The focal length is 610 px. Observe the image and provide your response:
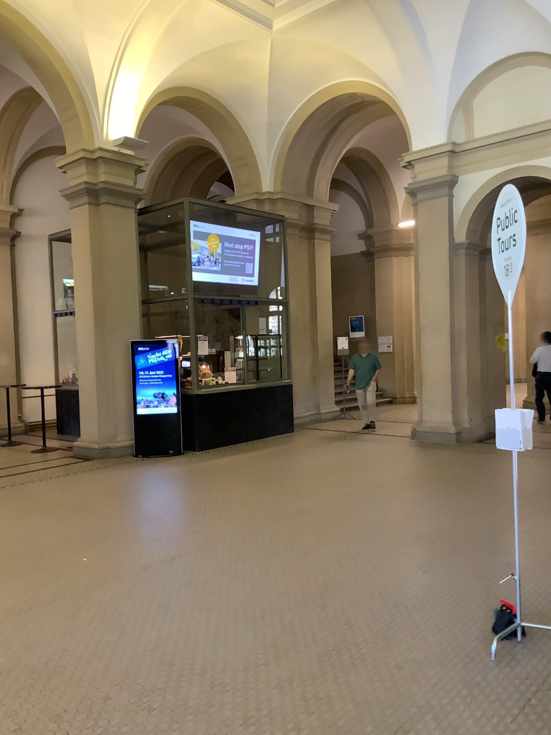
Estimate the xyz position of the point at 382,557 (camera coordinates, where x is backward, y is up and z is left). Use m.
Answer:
(-4.61, -1.49, -0.81)

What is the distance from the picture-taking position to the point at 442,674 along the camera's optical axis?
2.99 meters

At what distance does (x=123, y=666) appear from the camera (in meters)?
3.17

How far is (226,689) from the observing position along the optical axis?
9.68ft

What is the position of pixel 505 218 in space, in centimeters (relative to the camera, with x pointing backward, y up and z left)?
(-321, 74, -122)

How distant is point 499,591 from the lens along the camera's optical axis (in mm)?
3861

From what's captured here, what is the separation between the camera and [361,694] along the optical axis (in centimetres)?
287

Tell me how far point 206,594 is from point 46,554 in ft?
5.21

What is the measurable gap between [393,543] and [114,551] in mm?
2242

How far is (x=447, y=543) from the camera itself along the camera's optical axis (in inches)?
189

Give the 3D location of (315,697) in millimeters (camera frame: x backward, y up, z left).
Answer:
(-2861, -1585, -194)

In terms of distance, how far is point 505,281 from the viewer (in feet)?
11.1

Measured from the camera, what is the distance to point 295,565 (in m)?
4.52

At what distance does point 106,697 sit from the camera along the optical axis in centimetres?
290
